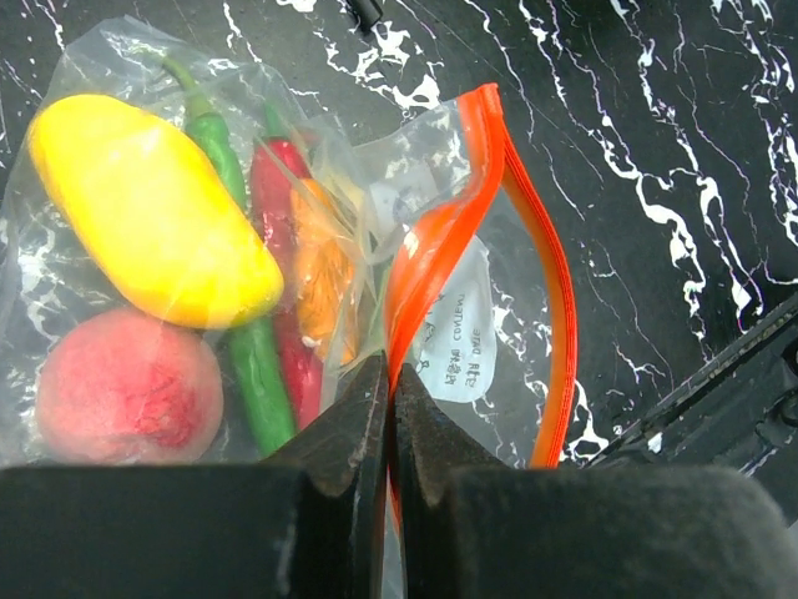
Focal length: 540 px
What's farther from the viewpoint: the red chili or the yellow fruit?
The red chili
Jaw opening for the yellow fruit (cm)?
6.2 cm
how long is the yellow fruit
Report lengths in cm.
11.8 cm
